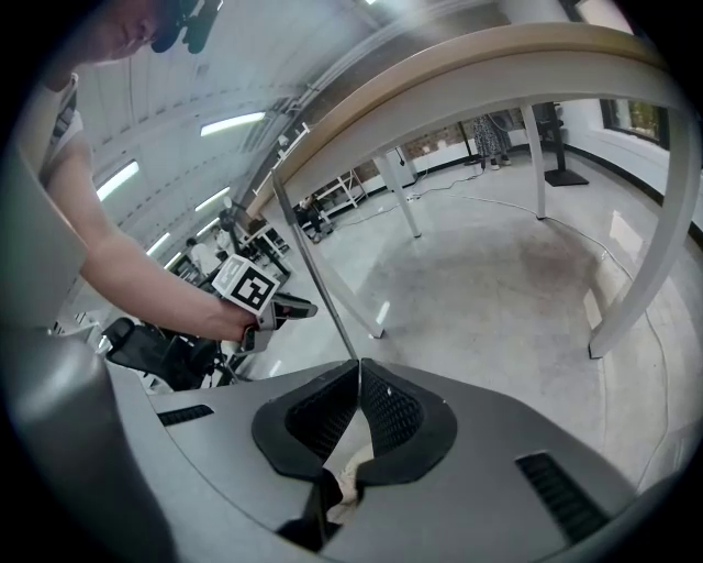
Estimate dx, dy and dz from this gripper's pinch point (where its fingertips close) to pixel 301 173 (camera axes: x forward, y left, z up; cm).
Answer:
(15.5, 10.0, 25.1)

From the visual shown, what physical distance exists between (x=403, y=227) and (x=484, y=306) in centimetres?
111.2

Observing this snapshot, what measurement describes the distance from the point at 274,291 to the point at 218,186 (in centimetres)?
561.8

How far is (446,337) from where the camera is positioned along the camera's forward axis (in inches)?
23.82

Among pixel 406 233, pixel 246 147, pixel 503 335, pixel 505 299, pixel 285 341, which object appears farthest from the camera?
pixel 246 147

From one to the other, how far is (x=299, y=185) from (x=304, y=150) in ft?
0.291

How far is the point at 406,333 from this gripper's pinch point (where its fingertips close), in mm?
671

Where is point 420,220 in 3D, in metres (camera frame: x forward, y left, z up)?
(1.428, -0.547, 0.564)

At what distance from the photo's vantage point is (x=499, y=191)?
1100 mm

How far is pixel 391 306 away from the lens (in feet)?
2.912

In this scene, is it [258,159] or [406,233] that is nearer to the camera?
[406,233]

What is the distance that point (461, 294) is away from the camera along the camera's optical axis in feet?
2.299

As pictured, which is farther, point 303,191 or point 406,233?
point 406,233

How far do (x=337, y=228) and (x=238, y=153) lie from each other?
3.228 m

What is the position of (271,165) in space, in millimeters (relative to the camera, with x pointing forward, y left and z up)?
(3748, 2452, 3232)

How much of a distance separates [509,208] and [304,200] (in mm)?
2601

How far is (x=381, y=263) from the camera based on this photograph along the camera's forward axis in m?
1.244

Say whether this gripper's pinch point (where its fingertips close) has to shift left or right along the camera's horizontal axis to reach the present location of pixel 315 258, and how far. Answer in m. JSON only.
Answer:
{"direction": "left", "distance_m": 0.141}

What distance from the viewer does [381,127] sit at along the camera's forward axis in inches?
6.50

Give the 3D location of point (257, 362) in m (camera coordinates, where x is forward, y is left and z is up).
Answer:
(1.142, 0.827, -0.646)

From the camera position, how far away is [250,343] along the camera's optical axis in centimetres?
25.1

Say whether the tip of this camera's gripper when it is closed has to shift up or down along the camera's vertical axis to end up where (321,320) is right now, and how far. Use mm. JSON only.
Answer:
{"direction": "down", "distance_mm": 213}

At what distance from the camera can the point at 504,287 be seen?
1.942 feet

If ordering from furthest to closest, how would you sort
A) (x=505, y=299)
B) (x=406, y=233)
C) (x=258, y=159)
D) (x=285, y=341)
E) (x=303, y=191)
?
(x=258, y=159) > (x=406, y=233) > (x=285, y=341) > (x=505, y=299) > (x=303, y=191)

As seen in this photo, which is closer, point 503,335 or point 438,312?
point 503,335

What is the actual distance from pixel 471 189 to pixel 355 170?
267.8cm

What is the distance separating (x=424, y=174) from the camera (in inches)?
105.90
